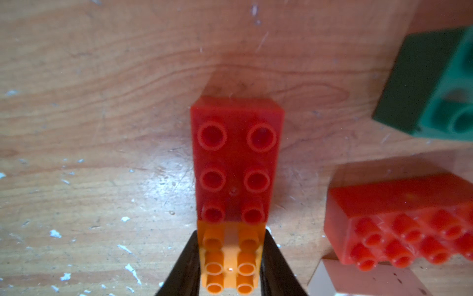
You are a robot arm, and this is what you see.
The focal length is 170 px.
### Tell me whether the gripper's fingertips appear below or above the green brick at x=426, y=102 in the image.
Below.

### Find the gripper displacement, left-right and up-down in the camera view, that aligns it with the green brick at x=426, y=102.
Right 2.5 inches; up 3.0 inches.

